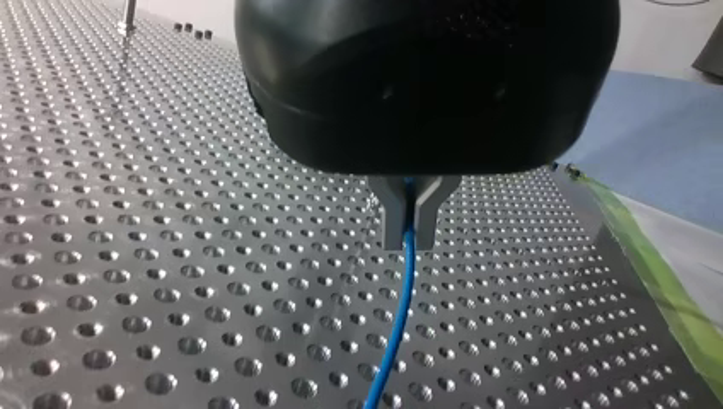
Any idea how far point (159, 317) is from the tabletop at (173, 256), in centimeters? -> Roughly 4.1 centimeters in a straight line.
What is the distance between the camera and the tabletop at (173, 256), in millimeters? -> Looks like 216 millimeters.
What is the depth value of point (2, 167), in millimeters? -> It's roughly 235 millimeters from the lens.
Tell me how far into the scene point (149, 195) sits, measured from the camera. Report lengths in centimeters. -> Approximately 25.7 centimeters.
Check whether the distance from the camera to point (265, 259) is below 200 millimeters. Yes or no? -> no
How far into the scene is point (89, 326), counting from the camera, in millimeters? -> Close to 168 millimeters.
